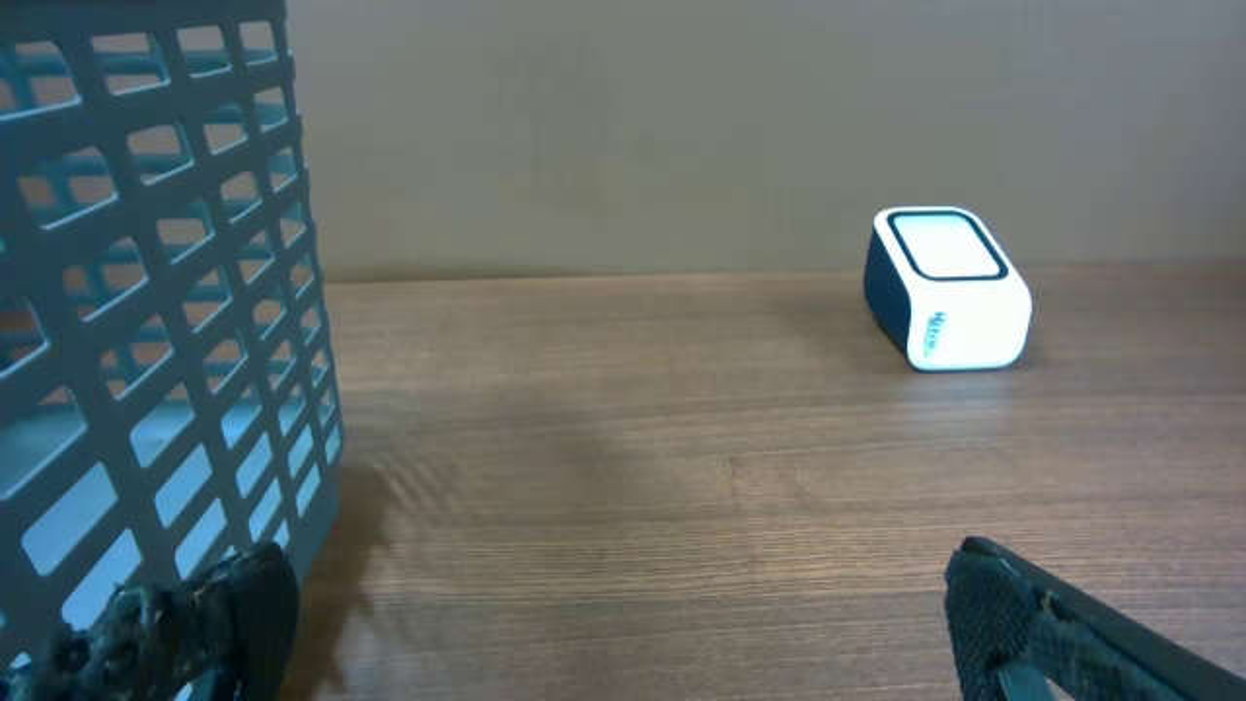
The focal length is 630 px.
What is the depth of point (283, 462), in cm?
26.1
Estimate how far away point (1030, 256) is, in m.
0.638
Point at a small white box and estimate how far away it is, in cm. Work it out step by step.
Position in the image: (949, 302)
Edge pixels: (865, 288), (1026, 288)
Apparent size = 1026 − 865 = 161 px
Actual size ≈ 11.6 cm
Depth = focal length × actual size / apparent size = 630 × 11.6 / 161 = 45.4 cm
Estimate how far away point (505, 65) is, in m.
0.536
